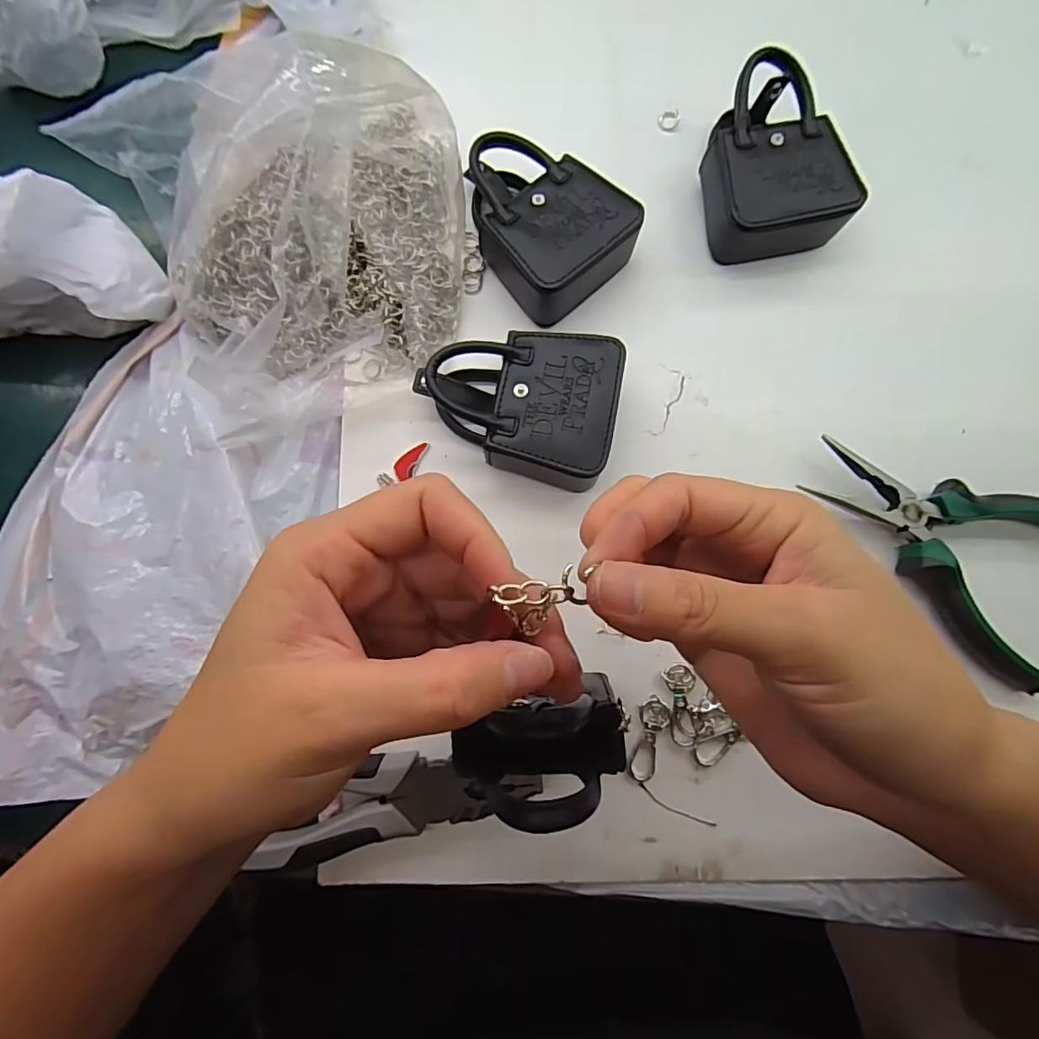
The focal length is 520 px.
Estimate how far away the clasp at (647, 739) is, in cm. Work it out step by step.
Edge pixels: (657, 695), (640, 784)
Physical span ~ 4.6 cm
Apparent span = sqrt((657 - 640)**2 + (784 - 695)**2) = 91 px
Distance = focal length * physical span / apparent span = 520 * 4.6 / 91 = 26.3 cm
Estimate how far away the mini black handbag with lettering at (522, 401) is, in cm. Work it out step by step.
Edge pixels: (413, 386), (621, 386)
Physical span ~ 11.1 cm
Apparent span = 621 - 413 = 208 px
Distance = focal length * physical span / apparent span = 520 * 11.1 / 208 = 27.8 cm
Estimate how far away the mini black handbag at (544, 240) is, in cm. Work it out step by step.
Edge pixels: (478, 137), (603, 285)
Physical span ~ 11.1 cm
Apparent span = sqrt((603 - 478)**2 + (285 - 137)**2) = 194 px
Distance = focal length * physical span / apparent span = 520 * 11.1 / 194 = 29.8 cm
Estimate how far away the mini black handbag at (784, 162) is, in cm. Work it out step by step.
Edge pixels: (771, 46), (771, 258)
Physical span ~ 12.3 cm
Apparent span = 258 - 46 = 212 px
Distance = focal length * physical span / apparent span = 520 * 12.3 / 212 = 30.2 cm
